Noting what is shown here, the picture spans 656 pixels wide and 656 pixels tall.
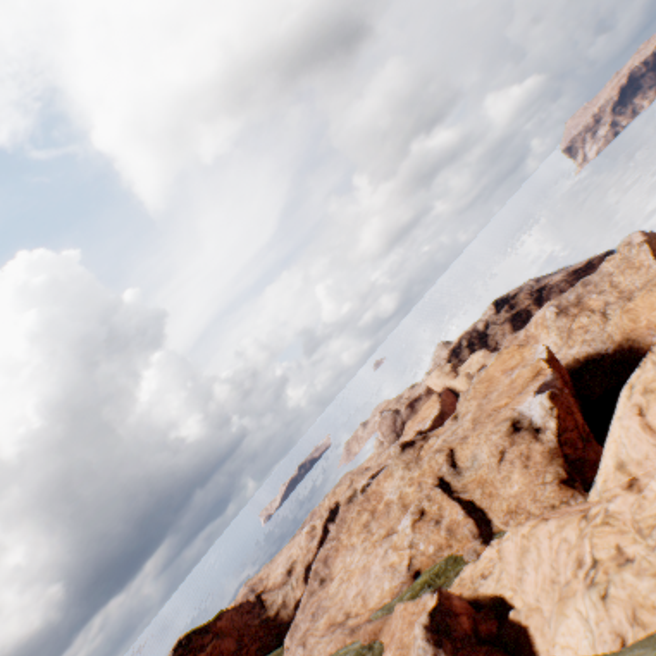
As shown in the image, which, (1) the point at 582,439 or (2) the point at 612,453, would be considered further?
(1) the point at 582,439

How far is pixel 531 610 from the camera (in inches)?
1040

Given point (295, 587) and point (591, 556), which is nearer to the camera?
point (591, 556)

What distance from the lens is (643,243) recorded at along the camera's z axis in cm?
6902

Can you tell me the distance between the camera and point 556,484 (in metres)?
39.6

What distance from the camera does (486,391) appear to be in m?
61.1

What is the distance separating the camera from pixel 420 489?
51.7 metres

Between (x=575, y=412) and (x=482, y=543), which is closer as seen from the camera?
(x=482, y=543)

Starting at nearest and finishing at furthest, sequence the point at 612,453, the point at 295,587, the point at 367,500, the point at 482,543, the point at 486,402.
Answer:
the point at 612,453 → the point at 482,543 → the point at 486,402 → the point at 367,500 → the point at 295,587

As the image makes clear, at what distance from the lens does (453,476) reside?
51246mm

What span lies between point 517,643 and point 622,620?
5.93 metres

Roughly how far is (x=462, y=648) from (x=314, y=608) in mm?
32658

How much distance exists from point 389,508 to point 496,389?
17.6 meters

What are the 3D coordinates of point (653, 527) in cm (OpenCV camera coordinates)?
(1111, 687, 2183)

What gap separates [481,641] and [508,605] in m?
2.97

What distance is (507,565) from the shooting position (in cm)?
3055

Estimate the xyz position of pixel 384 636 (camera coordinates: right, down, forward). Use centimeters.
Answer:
(303, 1840, 3557)

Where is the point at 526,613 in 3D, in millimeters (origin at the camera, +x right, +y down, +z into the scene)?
(8257, 12263, 26489)

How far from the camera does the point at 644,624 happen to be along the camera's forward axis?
67.0 feet

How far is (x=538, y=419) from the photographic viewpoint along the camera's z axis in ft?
146

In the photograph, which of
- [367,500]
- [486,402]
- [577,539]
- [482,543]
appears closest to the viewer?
[577,539]

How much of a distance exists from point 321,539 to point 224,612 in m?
18.2

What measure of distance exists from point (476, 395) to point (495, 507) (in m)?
19.5
